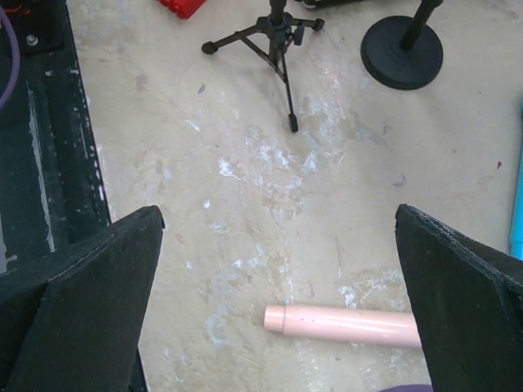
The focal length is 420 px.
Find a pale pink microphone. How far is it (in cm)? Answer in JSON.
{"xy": [378, 328], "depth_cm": 42.0}
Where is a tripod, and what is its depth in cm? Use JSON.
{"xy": [280, 26], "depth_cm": 46.0}
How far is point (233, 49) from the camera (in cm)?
56.0
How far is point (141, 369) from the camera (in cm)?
42.9
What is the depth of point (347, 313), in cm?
43.0
